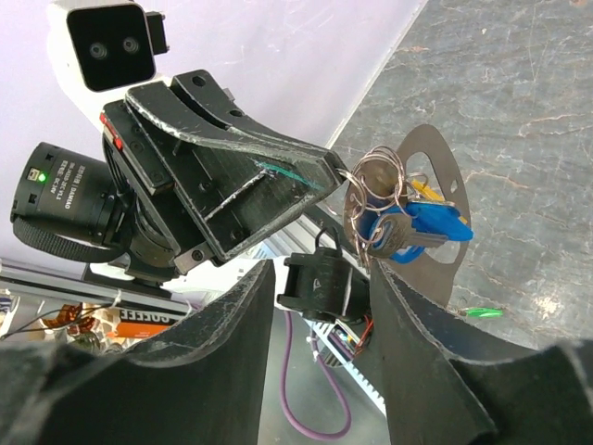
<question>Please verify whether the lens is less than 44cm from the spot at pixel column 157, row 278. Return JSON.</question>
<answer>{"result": true}</answer>
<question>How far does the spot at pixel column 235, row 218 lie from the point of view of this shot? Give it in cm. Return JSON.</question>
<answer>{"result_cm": 21.3}</answer>
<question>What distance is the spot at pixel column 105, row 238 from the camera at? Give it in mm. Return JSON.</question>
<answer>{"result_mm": 281}</answer>
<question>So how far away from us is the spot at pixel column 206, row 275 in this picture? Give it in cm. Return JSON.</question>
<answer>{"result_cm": 53.6}</answer>
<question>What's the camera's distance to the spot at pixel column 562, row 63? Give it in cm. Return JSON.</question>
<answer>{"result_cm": 49.0}</answer>
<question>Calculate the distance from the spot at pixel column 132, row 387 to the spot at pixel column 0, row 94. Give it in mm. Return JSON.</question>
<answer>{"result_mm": 617}</answer>
